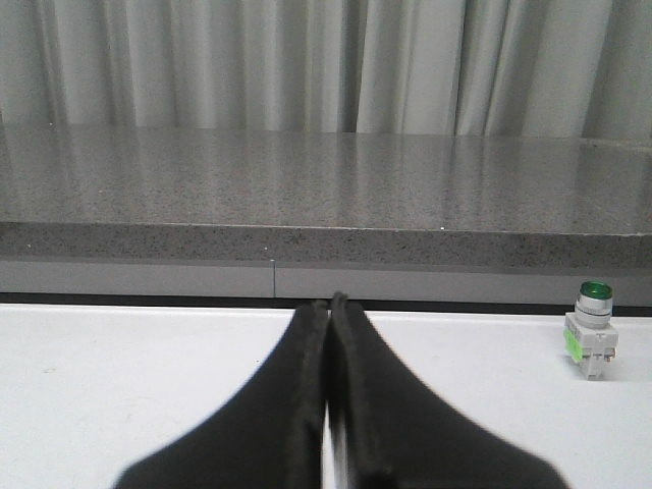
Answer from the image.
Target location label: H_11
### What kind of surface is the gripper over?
a plain white surface

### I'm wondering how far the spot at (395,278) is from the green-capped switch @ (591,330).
185 millimeters

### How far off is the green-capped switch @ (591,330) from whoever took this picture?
425 millimeters

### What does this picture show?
A dark gripper reaches over a white surface with a small white and clear object with a green top on the right, in front of a grey speckled slab and a pale curtain.

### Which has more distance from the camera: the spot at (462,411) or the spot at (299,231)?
The spot at (299,231)

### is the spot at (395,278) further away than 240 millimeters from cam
Yes

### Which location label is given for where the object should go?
H_11

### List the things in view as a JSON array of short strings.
["dark gripper", "small white and clear object with a green top", "white surface", "grey speckled slab", "pale curtain"]

